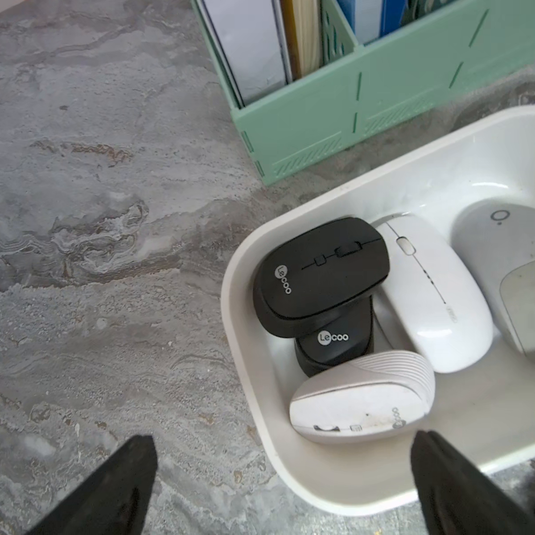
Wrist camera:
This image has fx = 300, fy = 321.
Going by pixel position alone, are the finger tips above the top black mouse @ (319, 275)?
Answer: no
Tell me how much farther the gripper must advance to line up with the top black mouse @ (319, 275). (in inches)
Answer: 4.2 inches
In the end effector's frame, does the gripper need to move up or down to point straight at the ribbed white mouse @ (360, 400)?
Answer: down
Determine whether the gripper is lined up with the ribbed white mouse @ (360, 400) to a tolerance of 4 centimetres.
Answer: no
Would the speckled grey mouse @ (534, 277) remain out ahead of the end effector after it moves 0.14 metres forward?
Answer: no
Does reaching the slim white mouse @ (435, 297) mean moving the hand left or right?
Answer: right
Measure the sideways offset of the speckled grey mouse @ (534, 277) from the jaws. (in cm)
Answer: 15.3 centimetres to the right
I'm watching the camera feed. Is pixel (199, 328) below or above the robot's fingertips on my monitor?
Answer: above
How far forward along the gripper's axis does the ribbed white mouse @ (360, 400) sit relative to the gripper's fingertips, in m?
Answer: 0.067 metres
